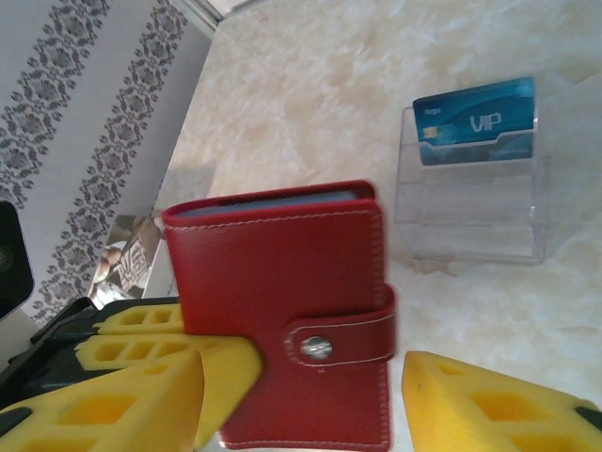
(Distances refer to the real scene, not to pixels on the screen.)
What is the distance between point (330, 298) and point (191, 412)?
0.057m

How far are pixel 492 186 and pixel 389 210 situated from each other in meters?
0.095

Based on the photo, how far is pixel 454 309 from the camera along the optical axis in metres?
0.305

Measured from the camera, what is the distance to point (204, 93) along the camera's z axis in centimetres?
68.3

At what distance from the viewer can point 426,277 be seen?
1.075 ft

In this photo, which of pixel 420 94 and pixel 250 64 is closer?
pixel 420 94

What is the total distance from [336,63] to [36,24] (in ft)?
1.549

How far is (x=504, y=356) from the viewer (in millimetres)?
273

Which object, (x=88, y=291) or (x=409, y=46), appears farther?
(x=88, y=291)

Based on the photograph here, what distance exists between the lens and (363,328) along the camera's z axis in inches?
4.97

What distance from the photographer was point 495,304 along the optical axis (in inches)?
11.34

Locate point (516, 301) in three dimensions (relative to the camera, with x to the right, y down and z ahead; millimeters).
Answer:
(164, 55, 280)

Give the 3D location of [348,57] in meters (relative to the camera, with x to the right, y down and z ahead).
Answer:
(0.061, -0.223, 0.477)

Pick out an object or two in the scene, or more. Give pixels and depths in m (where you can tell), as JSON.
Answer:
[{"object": "wallet", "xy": [282, 311], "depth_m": 0.129}, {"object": "blue card", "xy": [475, 118], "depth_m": 0.284}, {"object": "clear stand", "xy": [470, 217]}]

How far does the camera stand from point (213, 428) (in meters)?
0.131

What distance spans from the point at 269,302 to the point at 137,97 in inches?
27.32

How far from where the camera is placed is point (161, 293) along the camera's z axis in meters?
0.538

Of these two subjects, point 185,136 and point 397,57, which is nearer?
point 397,57
